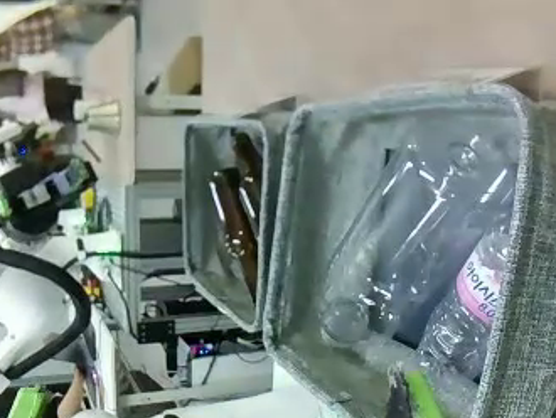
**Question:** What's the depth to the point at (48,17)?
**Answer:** Approximately 4611 millimetres

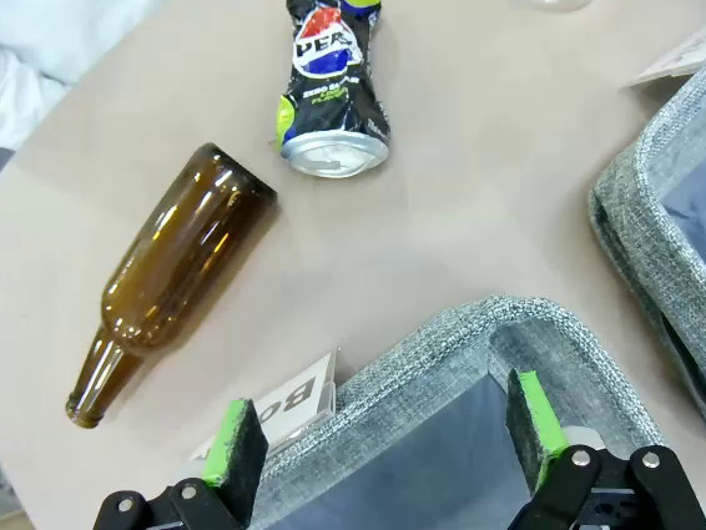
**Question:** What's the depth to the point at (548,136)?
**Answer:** Approximately 243 millimetres

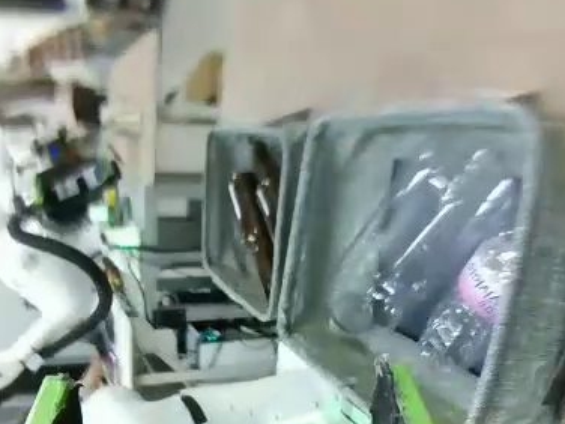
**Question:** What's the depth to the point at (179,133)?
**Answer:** Approximately 2602 millimetres

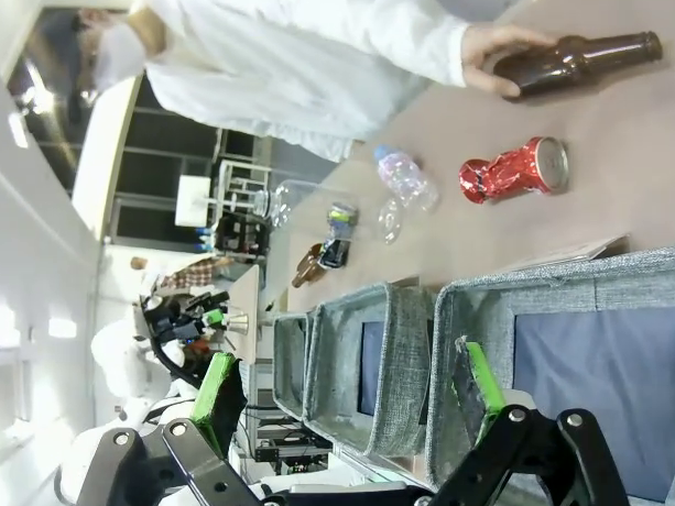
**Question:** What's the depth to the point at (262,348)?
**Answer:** Approximately 2481 millimetres

